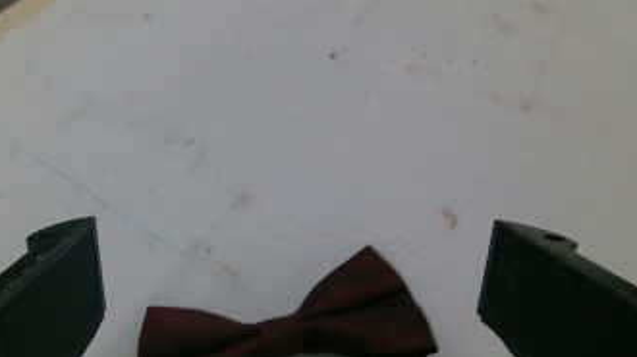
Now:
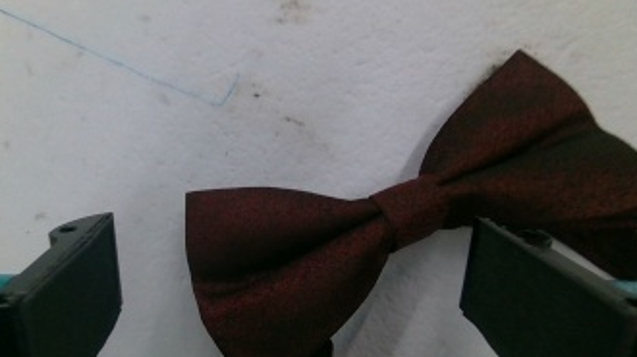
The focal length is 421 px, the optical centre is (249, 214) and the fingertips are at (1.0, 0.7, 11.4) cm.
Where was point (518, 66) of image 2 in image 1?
[365, 255]
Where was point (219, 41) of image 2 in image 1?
[192, 213]
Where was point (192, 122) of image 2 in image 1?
[164, 262]
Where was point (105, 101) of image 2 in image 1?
[112, 240]
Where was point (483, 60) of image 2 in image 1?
[355, 248]
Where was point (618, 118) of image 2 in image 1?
[432, 296]
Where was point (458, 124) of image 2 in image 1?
[322, 285]
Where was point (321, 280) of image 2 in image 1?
out of view
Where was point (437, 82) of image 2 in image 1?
[323, 257]
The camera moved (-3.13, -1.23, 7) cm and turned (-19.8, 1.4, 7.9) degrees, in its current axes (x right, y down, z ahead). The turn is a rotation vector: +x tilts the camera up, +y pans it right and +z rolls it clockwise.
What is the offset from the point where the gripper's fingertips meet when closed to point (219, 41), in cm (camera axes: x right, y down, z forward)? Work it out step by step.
Match in image 1: (192, 213)
Lens distortion: small
With the camera's turn undone = (192, 213) rotated by (19.8, -1.4, -7.9) degrees = (168, 71)
Parallax in x = 168 - 219 = -51 px
Pixels from centre = 168 - 249 = -81 px
Depth = (focal length * move right - pixels from centre * move ahead) / parallax = (421 * (-3.13) - (-81) * 7) / (-51) = (-1317.73 - (-567)) / (-51) = -750.73 / (-51) = 14.7 cm
Right of the camera = (x - centre x) * depth / focal length = (219 - 249) * 14.7 / 421 = -1.0 cm
Down from the camera = (y - centre y) * depth / focal length = (41 - 214) * 14.7 / 421 = -6.0 cm
Offset = (right, down, depth) - fingertips = (-1.0, -6.0, 14.7) - (1.0, 0.7, 11.4) = (-2.0, -6.7, 3.3) cm
Would the fingertips close on that exact spot? no
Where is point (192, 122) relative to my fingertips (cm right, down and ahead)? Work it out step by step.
Match in image 1: (164, 262)
Lens distortion: small
With the camera's turn undone = (164, 262) rotated by (19.8, -1.4, -7.9) degrees = (149, 127)
Parallax in x = 149 - 192 = -43 px
Pixels from centre = 149 - 249 = -100 px
Depth = (focal length * move right - pixels from centre * move ahead) / parallax = (421 * (-3.13) - (-100) * 7) / (-43) = (-1317.73 - (-700)) / (-43) = -617.73 / (-43) = 14.4 cm
Right of the camera = (x - centre x) * depth / focal length = (192 - 249) * 14.4 / 421 = -1.9 cm
Down from the camera = (y - centre y) * depth / focal length = (122 - 214) * 14.4 / 421 = -3.1 cm
Offset = (right, down, depth) - fingertips = (-1.9, -3.1, 14.4) - (1.0, 0.7, 11.4) = (-2.9, -3.8, 3.0) cm
Would the fingertips close on that exact spot? no
